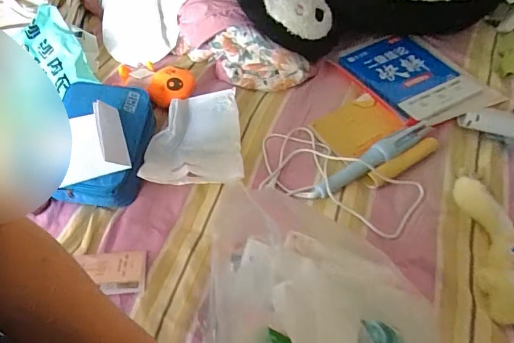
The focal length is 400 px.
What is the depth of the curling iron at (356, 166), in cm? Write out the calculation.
Edges: (303, 198), (427, 125)
True span across the view ≈ 30.1 cm
Apparent span = √((427 − 303)² + (198 − 125)²) = 144 px
Depth = focal length × true span ÷ apparent span = 400 × 30.1 ÷ 144 = 83.6 cm
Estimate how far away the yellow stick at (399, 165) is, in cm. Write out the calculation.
Edges: (367, 184), (437, 140)
True span across the view ≈ 17.4 cm
Apparent span = √((437 − 367)² + (184 − 140)²) = 83 px
Depth = focal length × true span ÷ apparent span = 400 × 17.4 ÷ 83 = 83.9 cm
